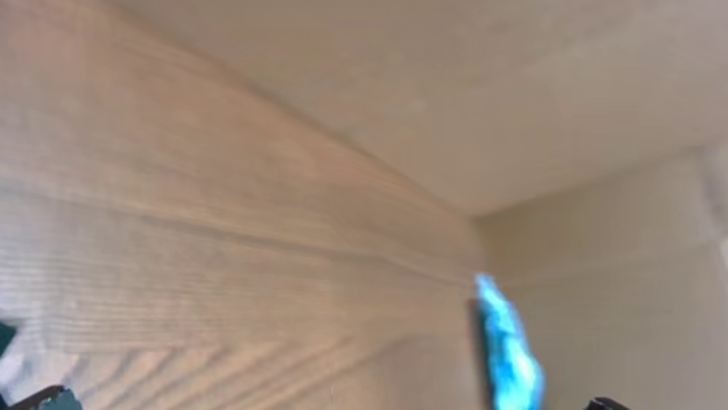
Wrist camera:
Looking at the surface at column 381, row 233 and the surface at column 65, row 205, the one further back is the surface at column 381, row 233.
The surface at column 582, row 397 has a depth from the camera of 101.6 cm.
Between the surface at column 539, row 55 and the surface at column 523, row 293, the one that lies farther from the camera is the surface at column 523, row 293.
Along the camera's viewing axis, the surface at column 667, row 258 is 98.7 cm out.
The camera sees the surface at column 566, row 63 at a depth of 60.3 cm.
